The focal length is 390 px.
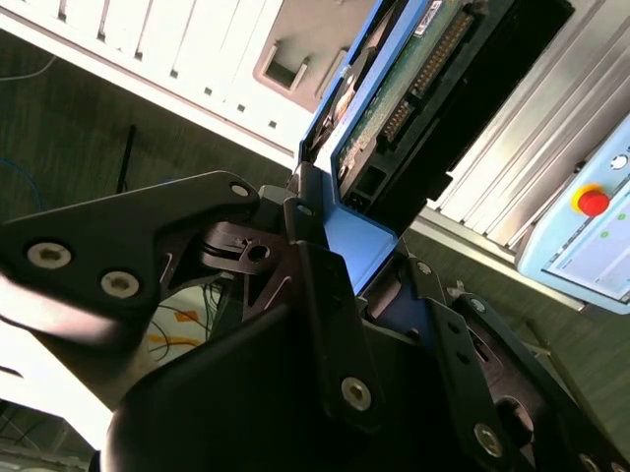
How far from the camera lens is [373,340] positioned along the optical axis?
9.0 cm

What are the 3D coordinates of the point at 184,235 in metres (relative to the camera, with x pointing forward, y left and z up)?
(0.090, 0.030, 0.000)

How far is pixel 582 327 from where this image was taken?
1743 millimetres

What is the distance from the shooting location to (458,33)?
4.02 inches

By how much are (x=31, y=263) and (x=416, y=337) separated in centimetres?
8.5

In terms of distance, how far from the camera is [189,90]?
0.436m

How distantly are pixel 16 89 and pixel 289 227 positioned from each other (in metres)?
1.548

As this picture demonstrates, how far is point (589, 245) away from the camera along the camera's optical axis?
19.41 inches

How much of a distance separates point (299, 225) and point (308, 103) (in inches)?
13.88

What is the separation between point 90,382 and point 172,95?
1.427 ft

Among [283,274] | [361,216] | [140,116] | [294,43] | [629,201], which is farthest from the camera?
[140,116]

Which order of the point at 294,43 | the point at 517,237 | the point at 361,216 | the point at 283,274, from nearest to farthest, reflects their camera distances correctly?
the point at 283,274, the point at 361,216, the point at 294,43, the point at 517,237

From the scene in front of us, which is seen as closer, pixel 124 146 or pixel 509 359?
pixel 509 359

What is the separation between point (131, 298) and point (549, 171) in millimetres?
536

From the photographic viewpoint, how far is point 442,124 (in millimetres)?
111

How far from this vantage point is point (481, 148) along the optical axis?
1.534 feet

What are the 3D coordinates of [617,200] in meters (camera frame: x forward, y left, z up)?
(0.457, -0.361, 0.040)

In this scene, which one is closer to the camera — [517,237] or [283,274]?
[283,274]

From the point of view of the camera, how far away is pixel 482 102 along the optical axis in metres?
0.107

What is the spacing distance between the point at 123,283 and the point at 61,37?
0.470 metres

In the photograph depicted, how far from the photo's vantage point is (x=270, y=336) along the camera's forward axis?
0.075m

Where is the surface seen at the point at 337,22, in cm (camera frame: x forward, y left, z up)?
(38.9, -2.3, 21.3)

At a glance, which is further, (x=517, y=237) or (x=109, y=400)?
(x=517, y=237)
